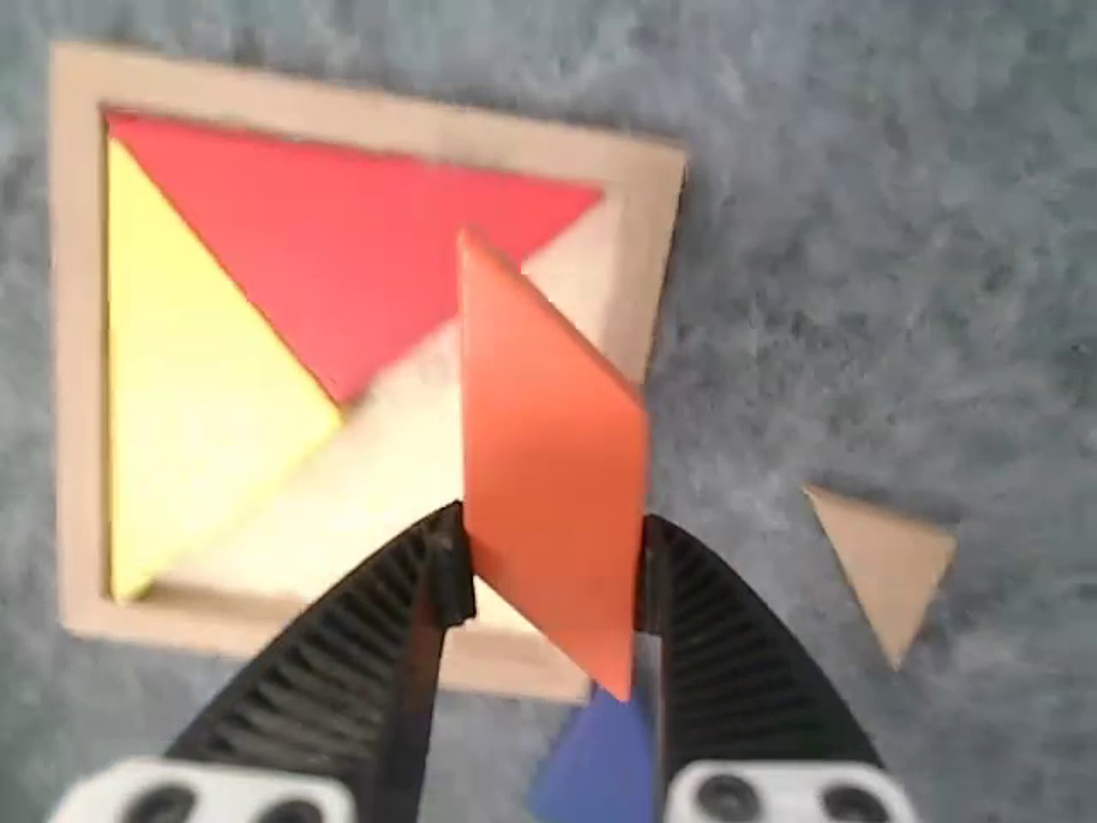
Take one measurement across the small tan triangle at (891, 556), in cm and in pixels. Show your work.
True span ≈ 2.3 cm
Edges: (845, 580), (943, 530)
Apparent span = √((943 − 845)² + (580 − 530)²) = 110 px
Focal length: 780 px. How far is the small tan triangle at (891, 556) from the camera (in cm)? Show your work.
Distance = focal length × true span ÷ apparent span = 780 × 2.3 ÷ 110 = 16.3 cm
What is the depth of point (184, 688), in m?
0.190
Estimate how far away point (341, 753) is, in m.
0.078
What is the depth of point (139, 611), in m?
0.178
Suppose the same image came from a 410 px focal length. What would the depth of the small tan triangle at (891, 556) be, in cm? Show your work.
Distance = focal length × true span ÷ apparent span = 410 × 2.3 ÷ 110 = 8.6 cm
